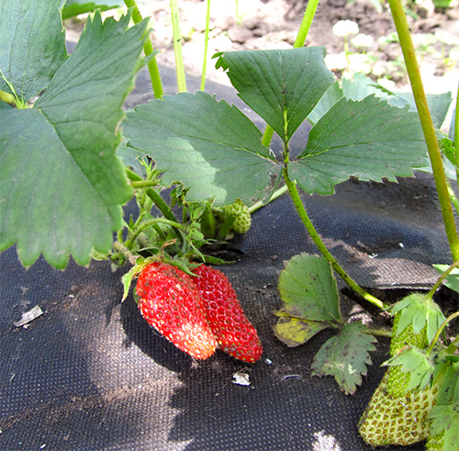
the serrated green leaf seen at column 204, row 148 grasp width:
4.0 cm.
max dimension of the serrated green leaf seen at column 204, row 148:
6.4 cm.
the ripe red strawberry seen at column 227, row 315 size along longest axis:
4.5 cm.
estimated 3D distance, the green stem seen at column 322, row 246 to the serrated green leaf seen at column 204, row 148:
6.7 cm.
